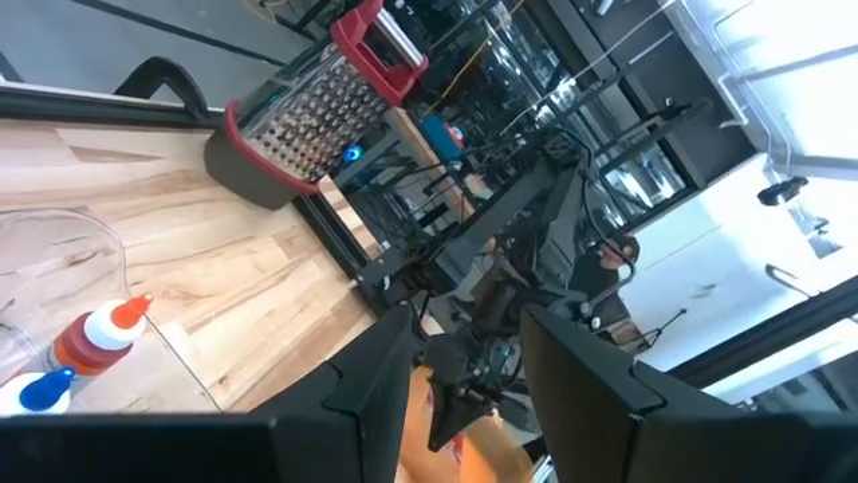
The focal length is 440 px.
What distance along the pointing axis separates the jaws from the small blue-capped white bottle? 6.6cm
Is the small blue-capped white bottle leftwards compared to the claw? Reply YES or NO. YES
